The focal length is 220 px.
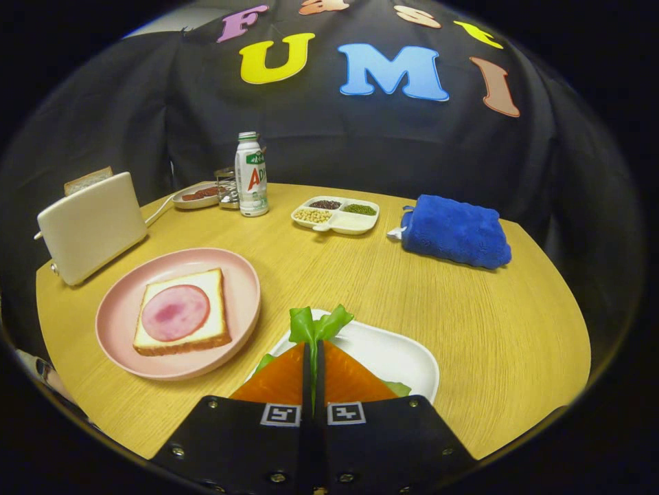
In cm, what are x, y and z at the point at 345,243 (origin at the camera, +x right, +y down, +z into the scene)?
(2.6, -0.8, 36.4)

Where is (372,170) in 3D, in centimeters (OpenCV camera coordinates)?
(14.1, -28.4, 68.0)

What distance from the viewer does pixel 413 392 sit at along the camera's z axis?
132 millimetres

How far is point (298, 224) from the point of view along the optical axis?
1.390 feet

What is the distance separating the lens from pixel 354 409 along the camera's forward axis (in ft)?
0.20

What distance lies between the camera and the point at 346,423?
53 mm

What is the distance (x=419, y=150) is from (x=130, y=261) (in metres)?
0.81

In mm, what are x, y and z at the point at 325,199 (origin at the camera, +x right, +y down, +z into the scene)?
(-8, -127, 511)

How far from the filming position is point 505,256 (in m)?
0.27

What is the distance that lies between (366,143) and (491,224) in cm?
49.9

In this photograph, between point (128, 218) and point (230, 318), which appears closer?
point (230, 318)

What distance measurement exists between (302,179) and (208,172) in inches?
18.33

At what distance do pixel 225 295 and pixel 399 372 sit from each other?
0.658 ft

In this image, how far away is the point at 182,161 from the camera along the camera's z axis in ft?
2.80

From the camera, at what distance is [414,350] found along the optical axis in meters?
0.17

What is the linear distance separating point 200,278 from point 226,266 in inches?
1.83

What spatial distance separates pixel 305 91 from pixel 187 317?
79.8 cm

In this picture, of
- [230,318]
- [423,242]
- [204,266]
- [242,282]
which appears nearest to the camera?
[230,318]

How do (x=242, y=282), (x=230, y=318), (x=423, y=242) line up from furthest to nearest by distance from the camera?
1. (x=423, y=242)
2. (x=242, y=282)
3. (x=230, y=318)

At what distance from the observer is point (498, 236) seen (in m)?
0.28

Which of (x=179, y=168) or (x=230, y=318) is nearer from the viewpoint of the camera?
(x=230, y=318)

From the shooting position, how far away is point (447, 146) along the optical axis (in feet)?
1.85

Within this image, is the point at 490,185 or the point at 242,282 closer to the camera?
the point at 242,282
